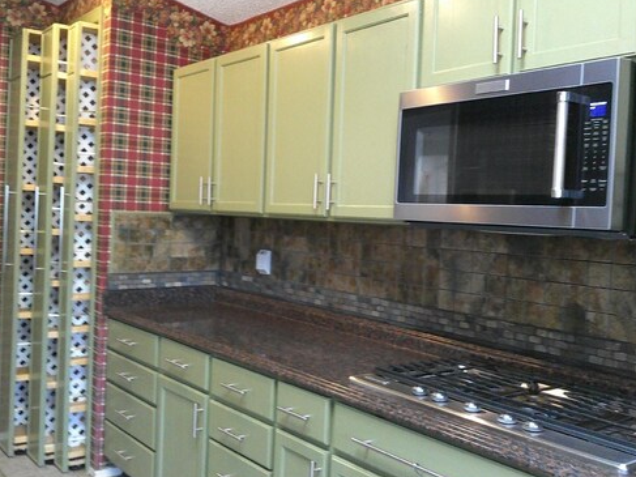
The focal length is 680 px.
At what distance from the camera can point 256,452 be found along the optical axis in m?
2.28

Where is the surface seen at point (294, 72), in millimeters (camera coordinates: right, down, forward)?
(-92, -652, 2679)

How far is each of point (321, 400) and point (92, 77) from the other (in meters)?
2.11

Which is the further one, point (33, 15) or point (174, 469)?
point (33, 15)

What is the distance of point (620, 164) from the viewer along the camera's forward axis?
5.11 feet

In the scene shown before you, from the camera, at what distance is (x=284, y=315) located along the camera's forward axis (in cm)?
321

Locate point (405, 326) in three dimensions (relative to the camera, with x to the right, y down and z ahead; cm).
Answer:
(34, 34, 263)

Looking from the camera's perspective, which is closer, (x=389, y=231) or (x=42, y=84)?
(x=389, y=231)

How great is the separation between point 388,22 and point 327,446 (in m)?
1.36

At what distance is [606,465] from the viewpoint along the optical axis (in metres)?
1.33

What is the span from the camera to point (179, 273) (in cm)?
357

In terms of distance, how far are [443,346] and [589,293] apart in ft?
1.90

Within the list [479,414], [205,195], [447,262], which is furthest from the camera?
[205,195]

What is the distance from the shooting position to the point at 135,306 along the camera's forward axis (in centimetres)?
334

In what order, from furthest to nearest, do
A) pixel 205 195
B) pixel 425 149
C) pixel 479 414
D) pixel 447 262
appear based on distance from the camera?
1. pixel 205 195
2. pixel 447 262
3. pixel 425 149
4. pixel 479 414

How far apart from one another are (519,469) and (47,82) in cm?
286

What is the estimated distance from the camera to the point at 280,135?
2757 mm

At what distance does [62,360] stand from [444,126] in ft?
7.69

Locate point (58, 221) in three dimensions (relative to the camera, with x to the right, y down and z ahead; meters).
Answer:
(-1.27, -0.08, 3.36)

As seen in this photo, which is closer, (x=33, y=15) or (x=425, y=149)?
(x=425, y=149)

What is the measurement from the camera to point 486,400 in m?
1.76

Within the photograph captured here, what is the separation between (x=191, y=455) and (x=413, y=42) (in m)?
1.73

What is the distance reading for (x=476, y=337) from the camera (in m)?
2.36
